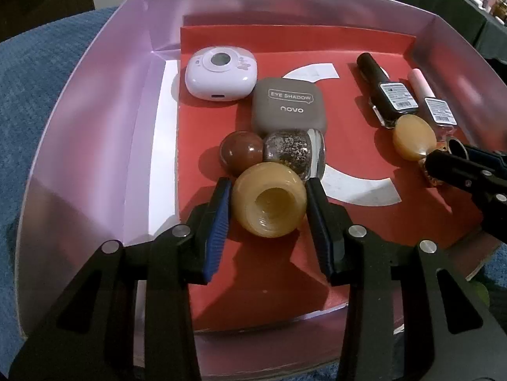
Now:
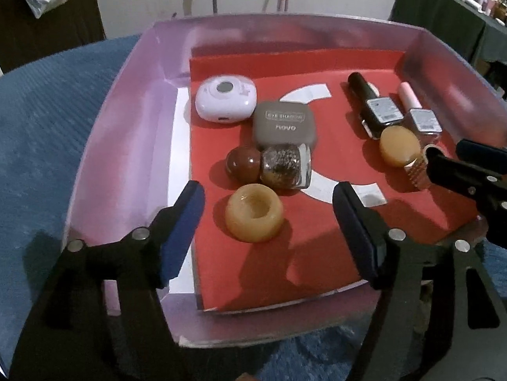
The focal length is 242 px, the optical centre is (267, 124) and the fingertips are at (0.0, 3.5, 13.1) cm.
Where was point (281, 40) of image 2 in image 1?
[284, 12]
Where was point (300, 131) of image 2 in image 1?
[308, 114]
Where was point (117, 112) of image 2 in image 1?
[91, 84]
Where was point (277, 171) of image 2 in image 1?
[283, 162]
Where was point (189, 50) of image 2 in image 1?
[180, 18]
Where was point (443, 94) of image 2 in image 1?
[452, 85]
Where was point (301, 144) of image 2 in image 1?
[309, 129]
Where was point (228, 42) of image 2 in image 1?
[225, 10]
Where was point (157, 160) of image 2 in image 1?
[138, 143]
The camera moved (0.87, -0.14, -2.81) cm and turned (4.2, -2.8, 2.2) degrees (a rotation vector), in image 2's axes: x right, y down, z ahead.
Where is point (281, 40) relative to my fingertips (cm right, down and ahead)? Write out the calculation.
In image 1: (284, 12)
Lens distortion: too large to triangulate
Estimated depth ≈ 23.0 cm
Right of the camera ≈ 1.4 cm
Down from the camera ≈ -8.3 cm
Offset = (right, down, depth) − fingertips = (1.4, -8.3, 23.0) − (0.0, 3.5, 13.1) = (1.4, -11.8, 9.9) cm
Would the fingertips close on that exact spot? no
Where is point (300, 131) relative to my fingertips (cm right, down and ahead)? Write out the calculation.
In image 1: (308, 114)
Lens distortion: small
Without the rotation = (308, 114) rotated by (-4.2, 2.8, -2.2) degrees = (320, 130)
Shift in x = 320 − 300 = 20 px
Pixels from centre = 320 − 267 = 53 px
Depth = (focal length × move right − pixels from centre × move ahead) / shift = (242 × 0.87 − 53 × (-2.81)) / 20 = (210.54 − (-148.93)) / 20 = 359.47 / 20 = 18.0 cm
Right of the camera = (x − centre x) × depth / focal length = (300 − 267) × 18.0 / 242 = 2.5 cm
Down from the camera = (y − centre y) × depth / focal length = (131 − 124) × 18.0 / 242 = 0.5 cm
Offset = (right, down, depth) − fingertips = (2.5, 0.5, 18.0) − (0.0, 3.5, 13.1) = (2.5, -3.0, 4.9) cm
Would the fingertips close on that exact spot? no
